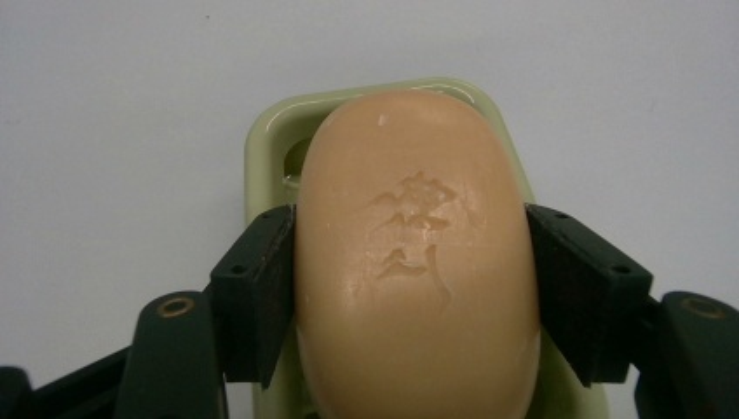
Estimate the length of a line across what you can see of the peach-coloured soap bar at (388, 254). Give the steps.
True span ~ 5.2 cm
Edges: (295, 254), (532, 254)
Span in pixels = 532 - 295 = 237 px
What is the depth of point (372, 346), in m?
0.07
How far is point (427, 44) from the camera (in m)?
0.18
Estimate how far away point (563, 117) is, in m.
0.16
